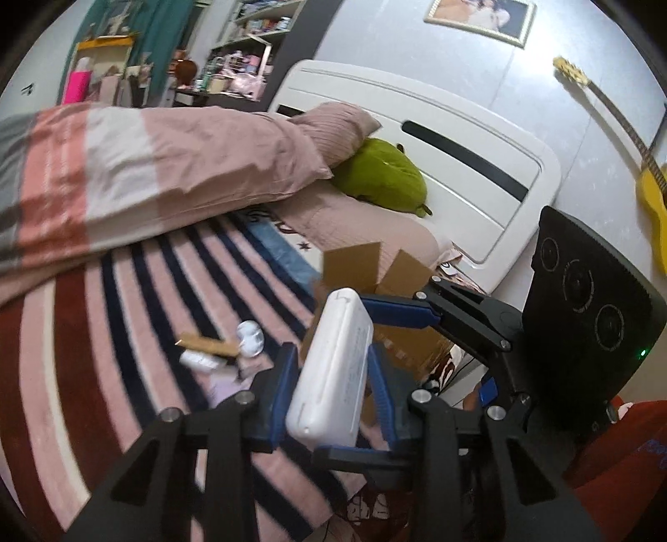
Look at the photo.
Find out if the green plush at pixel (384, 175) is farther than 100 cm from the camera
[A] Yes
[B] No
B
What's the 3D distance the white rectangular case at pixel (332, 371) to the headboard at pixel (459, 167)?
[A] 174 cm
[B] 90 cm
B
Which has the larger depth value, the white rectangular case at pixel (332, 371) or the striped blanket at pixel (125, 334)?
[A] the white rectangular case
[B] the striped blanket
B
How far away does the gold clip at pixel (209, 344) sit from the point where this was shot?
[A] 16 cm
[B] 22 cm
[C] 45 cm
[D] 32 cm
D
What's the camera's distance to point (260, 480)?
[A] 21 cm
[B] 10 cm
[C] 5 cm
A
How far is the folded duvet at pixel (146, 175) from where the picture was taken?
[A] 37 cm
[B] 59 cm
A
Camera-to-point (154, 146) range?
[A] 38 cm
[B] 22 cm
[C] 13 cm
A
